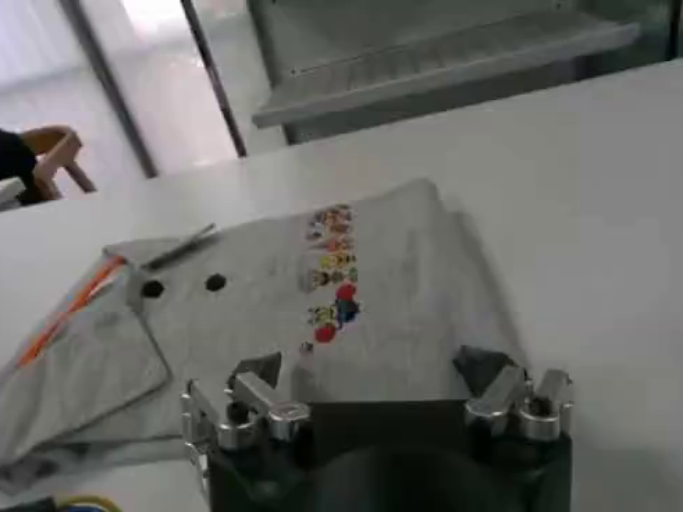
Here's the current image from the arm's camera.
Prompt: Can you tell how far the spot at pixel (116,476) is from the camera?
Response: approx. 9.0 inches

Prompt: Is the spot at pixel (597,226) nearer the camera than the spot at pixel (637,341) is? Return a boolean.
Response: false

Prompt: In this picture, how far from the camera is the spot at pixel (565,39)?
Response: approx. 40.0 inches

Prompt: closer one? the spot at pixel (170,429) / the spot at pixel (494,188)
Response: the spot at pixel (170,429)

